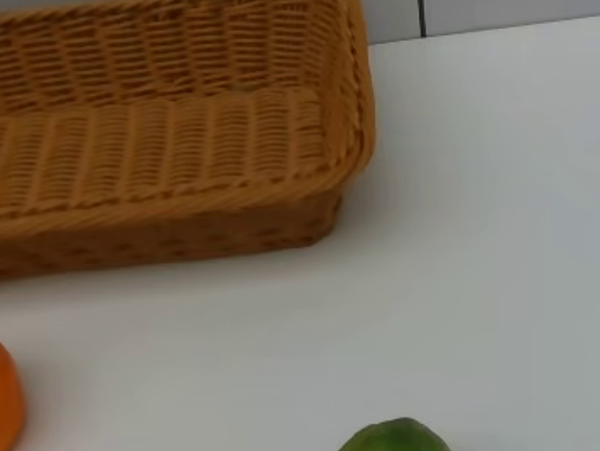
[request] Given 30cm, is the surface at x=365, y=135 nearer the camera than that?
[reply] no
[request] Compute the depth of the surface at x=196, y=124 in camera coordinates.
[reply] 63.5cm
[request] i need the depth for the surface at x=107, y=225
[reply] 49.9cm
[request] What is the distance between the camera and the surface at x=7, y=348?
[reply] 53.1cm
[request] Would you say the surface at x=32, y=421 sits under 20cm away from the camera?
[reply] no
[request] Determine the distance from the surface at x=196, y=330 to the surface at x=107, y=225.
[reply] 6.9cm
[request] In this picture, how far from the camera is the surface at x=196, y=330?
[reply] 51.9cm
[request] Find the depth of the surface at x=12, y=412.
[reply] 47.2cm
